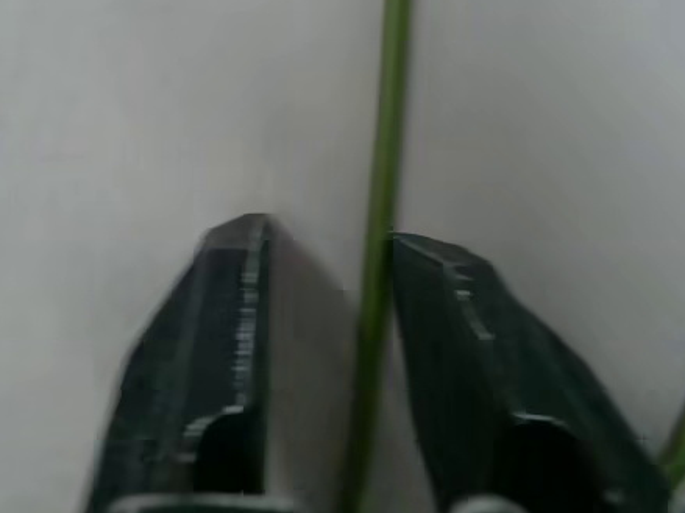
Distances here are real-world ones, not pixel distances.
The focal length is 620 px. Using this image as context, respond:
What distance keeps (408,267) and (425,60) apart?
3.9 cm

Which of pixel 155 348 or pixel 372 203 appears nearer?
pixel 155 348

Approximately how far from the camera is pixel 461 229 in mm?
108

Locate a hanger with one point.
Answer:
(389,75)

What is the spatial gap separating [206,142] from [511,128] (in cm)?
5.2

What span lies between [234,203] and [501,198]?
0.046 metres

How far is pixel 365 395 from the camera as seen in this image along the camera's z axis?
10.0 cm

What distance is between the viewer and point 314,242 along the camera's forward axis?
96mm

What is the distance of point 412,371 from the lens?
8.7 centimetres

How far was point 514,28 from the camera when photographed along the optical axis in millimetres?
107

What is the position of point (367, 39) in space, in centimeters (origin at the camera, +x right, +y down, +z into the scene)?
(0.4, -3.8, 10.5)

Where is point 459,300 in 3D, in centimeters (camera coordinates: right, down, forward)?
(1.4, 0.5, 7.5)

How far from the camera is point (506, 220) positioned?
0.109 metres

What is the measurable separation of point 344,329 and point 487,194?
34 millimetres

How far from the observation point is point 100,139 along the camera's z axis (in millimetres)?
100

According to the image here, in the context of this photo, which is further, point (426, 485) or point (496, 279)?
point (426, 485)

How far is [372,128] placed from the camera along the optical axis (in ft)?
0.348
